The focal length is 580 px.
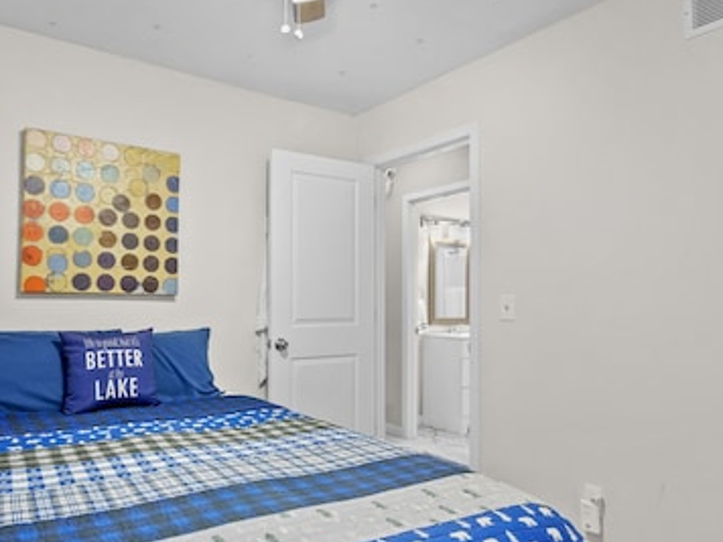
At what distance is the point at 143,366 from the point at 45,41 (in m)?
1.64

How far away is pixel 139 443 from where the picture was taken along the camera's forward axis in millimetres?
1690

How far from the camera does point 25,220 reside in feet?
8.29

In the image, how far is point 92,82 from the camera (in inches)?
111

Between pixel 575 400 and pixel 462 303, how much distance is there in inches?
130

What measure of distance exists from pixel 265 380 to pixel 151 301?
2.63 feet

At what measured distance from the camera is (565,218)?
106 inches

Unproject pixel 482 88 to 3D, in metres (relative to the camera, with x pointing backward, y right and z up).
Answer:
(-3.11, 0.59, 0.92)

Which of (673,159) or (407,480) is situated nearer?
(407,480)

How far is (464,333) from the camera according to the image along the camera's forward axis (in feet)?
17.3

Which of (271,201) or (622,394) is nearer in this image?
(622,394)

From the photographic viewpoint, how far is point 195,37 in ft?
9.04

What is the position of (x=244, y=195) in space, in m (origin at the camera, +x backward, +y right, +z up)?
(-3.34, -0.70, 0.43)

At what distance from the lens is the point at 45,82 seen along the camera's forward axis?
267cm

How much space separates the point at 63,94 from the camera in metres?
2.72

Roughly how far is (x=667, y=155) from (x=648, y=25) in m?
0.53

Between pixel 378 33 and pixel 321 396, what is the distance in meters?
1.97

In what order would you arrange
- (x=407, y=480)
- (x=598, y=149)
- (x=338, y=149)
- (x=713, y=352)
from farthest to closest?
(x=338, y=149)
(x=598, y=149)
(x=713, y=352)
(x=407, y=480)

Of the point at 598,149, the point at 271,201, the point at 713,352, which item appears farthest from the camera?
the point at 271,201

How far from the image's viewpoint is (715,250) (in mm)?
2227

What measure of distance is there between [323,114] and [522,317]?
1.86 metres

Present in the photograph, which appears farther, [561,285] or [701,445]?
[561,285]

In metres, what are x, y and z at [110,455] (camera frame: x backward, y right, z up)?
(-1.55, -0.72, -0.53)
